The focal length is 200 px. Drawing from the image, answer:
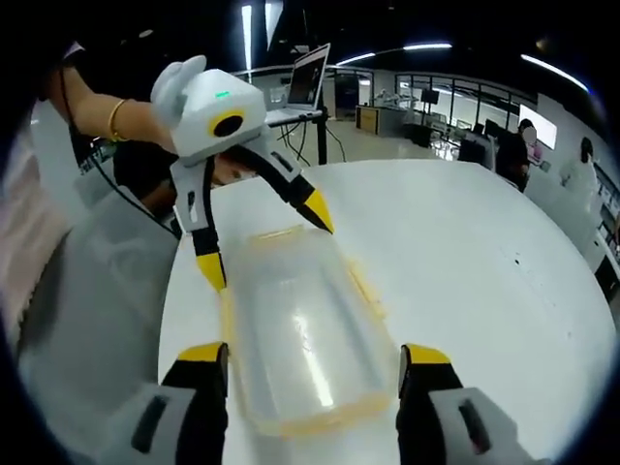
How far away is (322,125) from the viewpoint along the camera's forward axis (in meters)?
0.695

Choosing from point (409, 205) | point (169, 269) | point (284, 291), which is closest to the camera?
point (284, 291)

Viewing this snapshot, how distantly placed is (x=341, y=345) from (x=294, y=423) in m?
0.082

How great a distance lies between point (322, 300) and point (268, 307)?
0.055m

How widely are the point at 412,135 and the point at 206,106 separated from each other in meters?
5.251

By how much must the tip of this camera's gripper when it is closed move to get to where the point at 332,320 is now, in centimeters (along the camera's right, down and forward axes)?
(0.9, 1.2, 5.6)

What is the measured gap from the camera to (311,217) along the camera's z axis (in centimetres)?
21.1

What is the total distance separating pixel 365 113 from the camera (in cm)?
411.1

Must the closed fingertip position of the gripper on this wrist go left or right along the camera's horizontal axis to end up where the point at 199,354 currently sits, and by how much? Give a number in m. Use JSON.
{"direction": "left", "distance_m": 0.068}

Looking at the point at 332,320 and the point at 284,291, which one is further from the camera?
the point at 284,291

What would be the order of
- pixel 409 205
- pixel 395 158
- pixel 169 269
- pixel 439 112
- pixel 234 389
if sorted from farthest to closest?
1. pixel 439 112
2. pixel 395 158
3. pixel 409 205
4. pixel 169 269
5. pixel 234 389

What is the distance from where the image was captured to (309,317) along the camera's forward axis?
7.44 inches

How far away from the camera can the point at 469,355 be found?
0.155m

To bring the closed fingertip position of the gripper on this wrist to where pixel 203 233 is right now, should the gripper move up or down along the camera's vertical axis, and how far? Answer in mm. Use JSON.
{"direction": "up", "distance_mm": 68}

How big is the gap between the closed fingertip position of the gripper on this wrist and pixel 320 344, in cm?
5.1

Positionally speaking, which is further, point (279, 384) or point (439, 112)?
point (439, 112)

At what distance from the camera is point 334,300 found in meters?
0.198

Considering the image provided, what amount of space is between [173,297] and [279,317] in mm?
170

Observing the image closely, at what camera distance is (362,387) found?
0.136 m

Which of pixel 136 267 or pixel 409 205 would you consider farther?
pixel 409 205

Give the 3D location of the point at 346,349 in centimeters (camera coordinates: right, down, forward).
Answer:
(3.1, 8.9, 16.3)

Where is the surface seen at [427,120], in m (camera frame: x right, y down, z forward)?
(2.850, -3.147, 3.672)

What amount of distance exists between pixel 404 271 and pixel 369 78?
6205 mm

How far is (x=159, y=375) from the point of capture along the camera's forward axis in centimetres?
15.2

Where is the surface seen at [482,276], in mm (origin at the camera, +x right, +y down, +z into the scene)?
(268, 43, 234)

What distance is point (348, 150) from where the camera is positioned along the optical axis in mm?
3195
